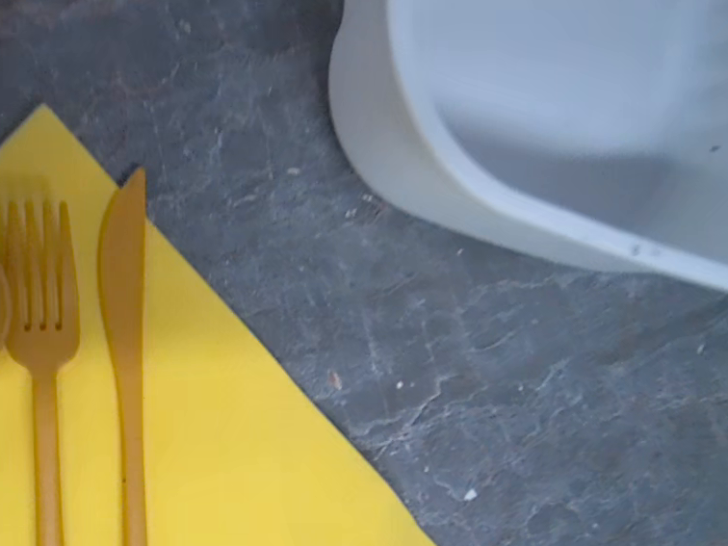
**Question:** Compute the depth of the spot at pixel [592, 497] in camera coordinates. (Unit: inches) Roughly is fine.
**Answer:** 11 in

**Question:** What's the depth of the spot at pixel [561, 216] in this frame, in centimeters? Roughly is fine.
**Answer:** 19 cm

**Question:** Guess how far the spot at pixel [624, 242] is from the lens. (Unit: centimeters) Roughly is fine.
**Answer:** 19 cm

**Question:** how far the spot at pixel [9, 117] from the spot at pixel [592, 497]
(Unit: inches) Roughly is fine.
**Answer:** 10 in

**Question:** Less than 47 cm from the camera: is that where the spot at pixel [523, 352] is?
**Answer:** Yes

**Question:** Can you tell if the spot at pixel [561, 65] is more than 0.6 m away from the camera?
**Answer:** No

